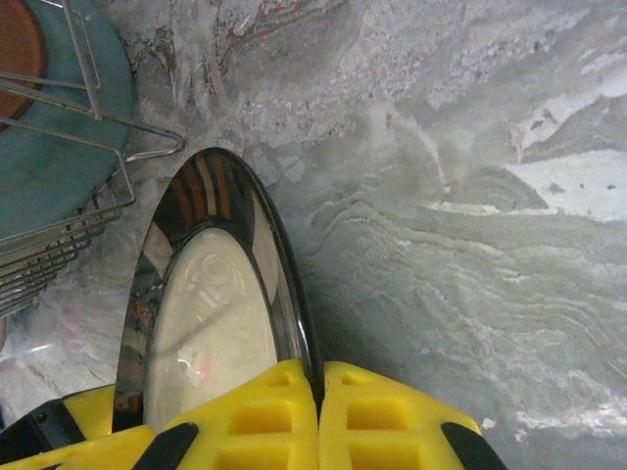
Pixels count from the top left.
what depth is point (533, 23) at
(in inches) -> 4 in
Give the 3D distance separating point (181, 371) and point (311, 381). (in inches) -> 6 in
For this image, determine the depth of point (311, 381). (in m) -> 0.08 m
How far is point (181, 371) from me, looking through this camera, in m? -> 0.20 m
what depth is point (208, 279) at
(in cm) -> 18 cm
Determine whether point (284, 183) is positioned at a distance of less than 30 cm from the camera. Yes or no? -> Yes
